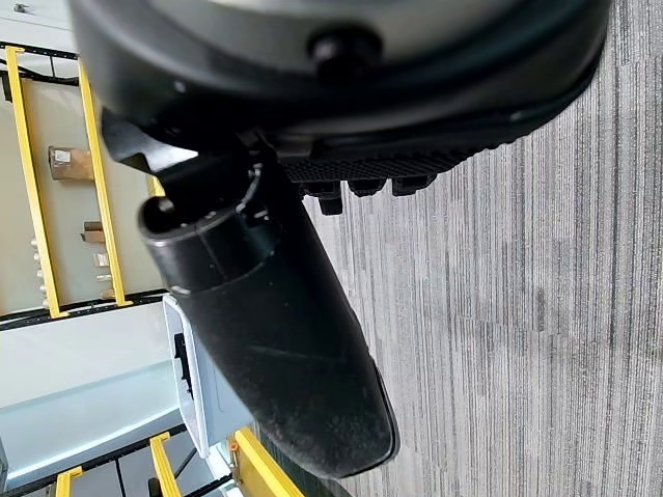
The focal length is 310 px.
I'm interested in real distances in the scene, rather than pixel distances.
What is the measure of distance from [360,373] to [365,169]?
51 millimetres

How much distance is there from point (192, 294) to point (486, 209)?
2.287 feet

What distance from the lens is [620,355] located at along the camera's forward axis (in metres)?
0.503

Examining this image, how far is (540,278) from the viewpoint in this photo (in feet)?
1.932

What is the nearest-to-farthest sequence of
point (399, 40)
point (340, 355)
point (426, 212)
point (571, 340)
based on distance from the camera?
point (399, 40)
point (340, 355)
point (571, 340)
point (426, 212)

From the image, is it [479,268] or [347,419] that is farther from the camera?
[479,268]

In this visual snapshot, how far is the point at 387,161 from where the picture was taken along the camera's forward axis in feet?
0.243

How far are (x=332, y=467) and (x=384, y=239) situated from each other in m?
0.845

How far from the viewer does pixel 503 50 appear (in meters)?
0.047

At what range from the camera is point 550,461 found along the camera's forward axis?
601 millimetres

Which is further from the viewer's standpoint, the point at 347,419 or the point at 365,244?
the point at 365,244

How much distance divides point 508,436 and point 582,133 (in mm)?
610

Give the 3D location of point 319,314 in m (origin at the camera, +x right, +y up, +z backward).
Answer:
(-0.003, -0.015, -0.067)

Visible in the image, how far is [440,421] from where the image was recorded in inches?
31.81

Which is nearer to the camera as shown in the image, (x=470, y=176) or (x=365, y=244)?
(x=470, y=176)

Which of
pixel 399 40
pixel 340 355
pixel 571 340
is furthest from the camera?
pixel 571 340

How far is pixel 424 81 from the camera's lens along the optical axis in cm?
4.9

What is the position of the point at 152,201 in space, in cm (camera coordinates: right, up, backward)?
(-3.6, 0.9, -6.3)

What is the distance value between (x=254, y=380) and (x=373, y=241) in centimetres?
89.4

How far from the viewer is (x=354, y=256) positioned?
1028mm

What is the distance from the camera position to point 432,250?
777 millimetres

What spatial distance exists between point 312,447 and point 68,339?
2.980 metres

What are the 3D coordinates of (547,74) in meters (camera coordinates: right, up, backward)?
(0.035, 0.028, -0.052)
